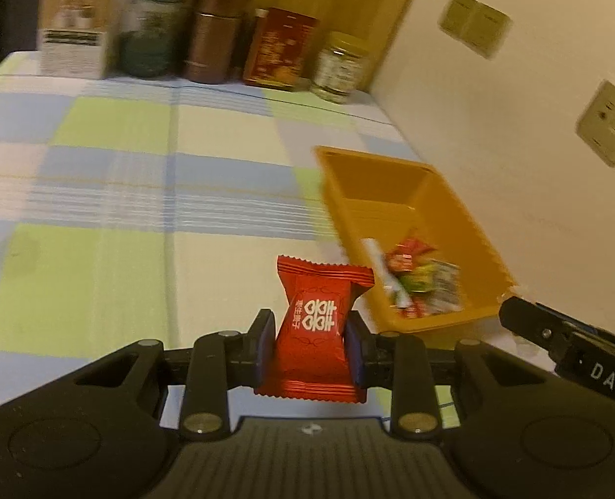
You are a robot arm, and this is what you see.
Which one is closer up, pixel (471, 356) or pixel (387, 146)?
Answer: pixel (471, 356)
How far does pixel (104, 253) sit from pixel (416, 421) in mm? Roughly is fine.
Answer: 348
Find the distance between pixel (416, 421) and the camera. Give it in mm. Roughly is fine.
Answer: 63
